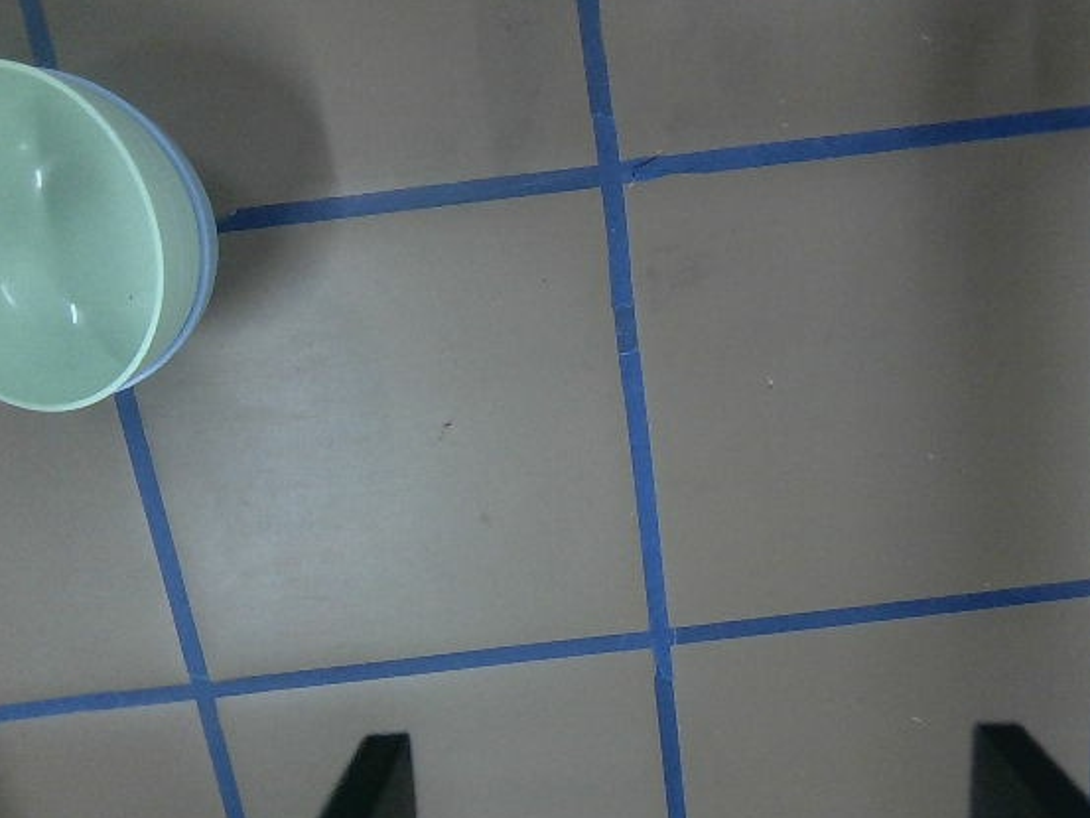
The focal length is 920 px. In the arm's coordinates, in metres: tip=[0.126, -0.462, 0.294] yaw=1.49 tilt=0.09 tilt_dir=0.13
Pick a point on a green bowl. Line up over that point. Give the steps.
Green bowl: pixel (99, 239)
Where the gripper would land: (632, 416)
Error right in the image ≈ -0.241 m
Error up in the image ≈ 0.094 m
Image right, in the arm's axes = (cos(yaw), sin(yaw)) = (cos(1.49), sin(1.49)) = (0.081, 0.997)
Image up, in the arm's axes = (-sin(yaw), cos(yaw)) = (-0.997, 0.081)
Move = error right * image right + error up * image up = -0.241 * (0.081, 0.997) + 0.094 * (-0.997, 0.081) = (-0.113, -0.233) m
Target = tip + move = (0.126, -0.462) + (-0.113, -0.233) = (0.013, -0.695) m
Length of the move = sqrt((-0.113)^2 + (-0.233)^2) = 0.259 m
Lined up before the move (within 0.02 m)? 0.259 >= 0.02, so no
